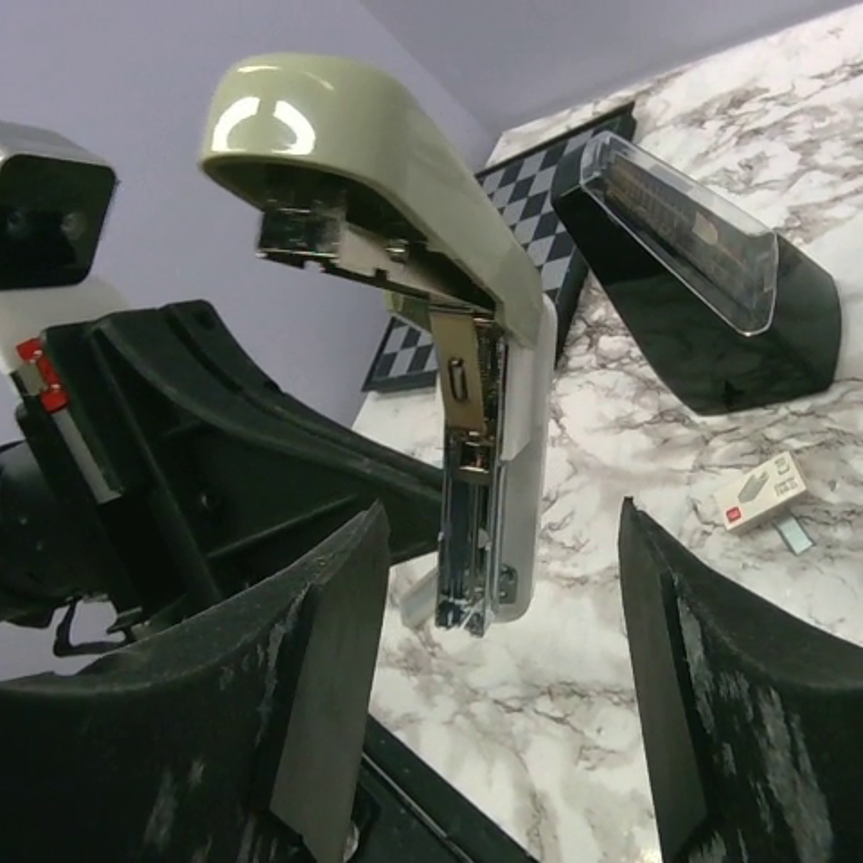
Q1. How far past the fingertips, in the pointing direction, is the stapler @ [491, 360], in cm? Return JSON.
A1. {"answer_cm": 4.5}

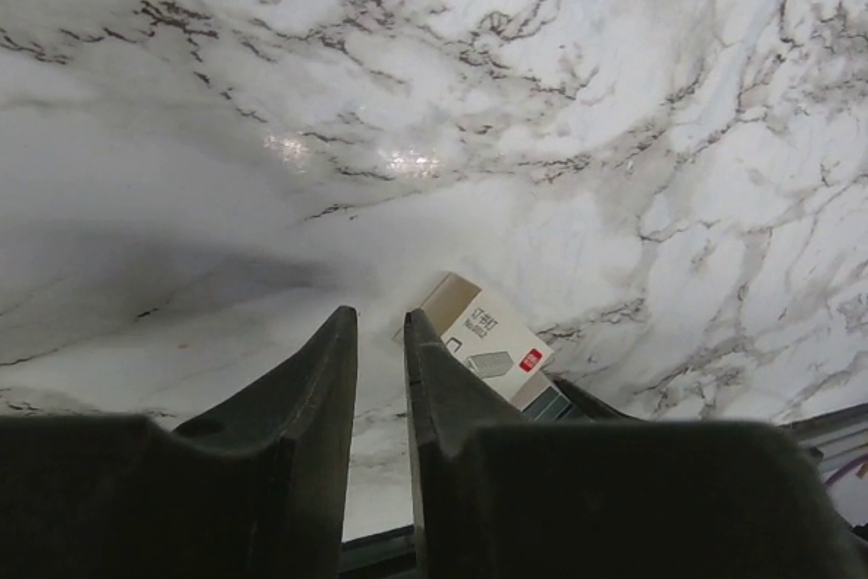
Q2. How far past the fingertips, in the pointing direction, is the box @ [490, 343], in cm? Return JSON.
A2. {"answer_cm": 1.6}

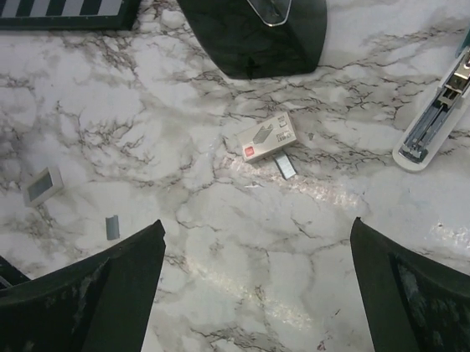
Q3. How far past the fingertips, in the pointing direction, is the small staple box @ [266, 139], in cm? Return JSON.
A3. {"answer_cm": 15.2}

